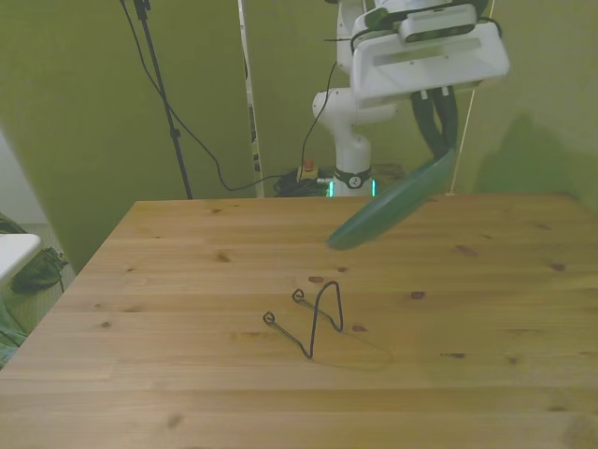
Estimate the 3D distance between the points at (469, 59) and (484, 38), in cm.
3.6
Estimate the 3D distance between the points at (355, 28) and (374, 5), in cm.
9.9
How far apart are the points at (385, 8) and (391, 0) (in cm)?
1.2
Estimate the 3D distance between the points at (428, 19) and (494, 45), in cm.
9.0
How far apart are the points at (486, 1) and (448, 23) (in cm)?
13.5
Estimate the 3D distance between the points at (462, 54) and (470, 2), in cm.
13.6
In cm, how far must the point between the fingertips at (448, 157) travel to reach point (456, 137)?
2.5
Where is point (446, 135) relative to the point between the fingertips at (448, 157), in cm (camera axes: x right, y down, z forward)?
-0.3, -2.8, -0.2
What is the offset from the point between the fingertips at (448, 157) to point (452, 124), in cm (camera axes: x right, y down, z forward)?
0.3, -4.0, -0.6
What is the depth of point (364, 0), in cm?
55.3
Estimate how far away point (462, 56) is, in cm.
45.4
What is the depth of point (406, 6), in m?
0.442
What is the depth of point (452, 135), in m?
0.450
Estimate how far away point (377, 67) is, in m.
0.457
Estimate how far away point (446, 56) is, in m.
0.455
